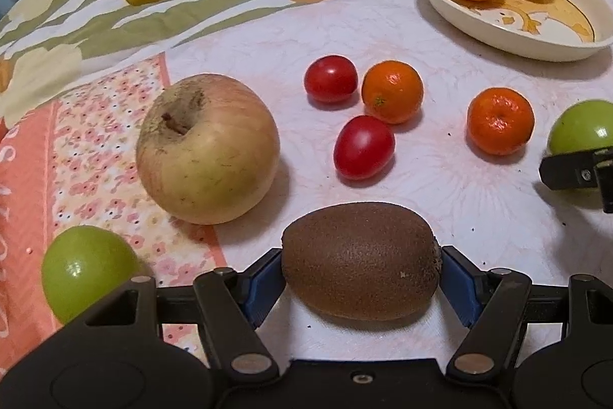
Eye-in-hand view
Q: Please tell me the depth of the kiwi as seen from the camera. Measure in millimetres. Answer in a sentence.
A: The scene depth at the kiwi is 129 mm.
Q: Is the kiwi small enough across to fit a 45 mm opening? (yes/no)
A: No.
